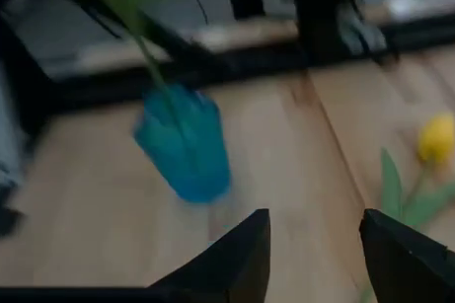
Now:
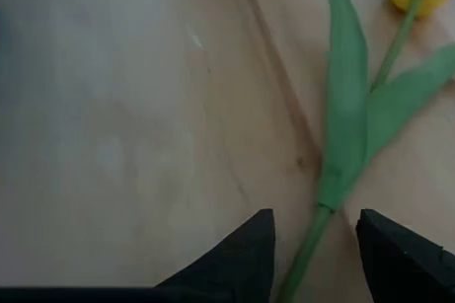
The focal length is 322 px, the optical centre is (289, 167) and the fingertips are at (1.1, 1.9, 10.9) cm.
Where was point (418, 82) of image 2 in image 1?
[432, 201]
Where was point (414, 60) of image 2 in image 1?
[433, 188]
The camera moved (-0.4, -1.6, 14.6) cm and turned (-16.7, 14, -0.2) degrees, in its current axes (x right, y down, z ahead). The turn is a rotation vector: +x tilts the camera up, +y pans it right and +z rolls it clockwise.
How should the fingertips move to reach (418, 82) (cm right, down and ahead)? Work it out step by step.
Match in image 1: (432, 201)
Lens distortion: small
With the camera's turn undone = (432, 201) rotated by (16.7, -14, 0.2) degrees = (346, 107)
Parallax in x = 346 - 418 = -72 px
Pixels from centre = 346 - 289 = 57 px
Depth = (focal length * move right - pixels from centre * move ahead) / parallax = (322 * (-0.4) - 57 * 14.6) / (-72) = (-128.8 - 832.2) / (-72) = -961 / (-72) = 13.3 cm
Right of the camera = (x - centre x) * depth / focal length = (418 - 289) * 13.3 / 322 = 5.3 cm
Down from the camera = (y - centre y) * depth / focal length = (82 - 167) * 13.3 / 322 = -3.5 cm
From the fingertips = (right, down, depth) - fingertips = (5.3, -3.5, 13.3) - (1.1, 1.9, 10.9) = (4.2, -5.4, 2.4) cm
Between the fingers? no
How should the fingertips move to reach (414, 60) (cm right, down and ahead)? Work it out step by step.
Match in image 1: (433, 188)
Lens distortion: small
With the camera's turn undone = (433, 188) rotated by (16.7, -14, 0.2) degrees = (348, 95)
Parallax in x = 348 - 414 = -66 px
Pixels from centre = 348 - 289 = 59 px
Depth = (focal length * move right - pixels from centre * move ahead) / parallax = (322 * (-0.4) - 59 * 14.6) / (-66) = (-128.8 - 861.4) / (-66) = -990.2 / (-66) = 15.0 cm
Right of the camera = (x - centre x) * depth / focal length = (414 - 289) * 15.0 / 322 = 5.8 cm
Down from the camera = (y - centre y) * depth / focal length = (60 - 167) * 15.0 / 322 = -5.0 cm
From the fingertips = (right, down, depth) - fingertips = (5.8, -5.0, 15.0) - (1.1, 1.9, 10.9) = (4.7, -6.9, 4.1) cm
Between the fingers? no
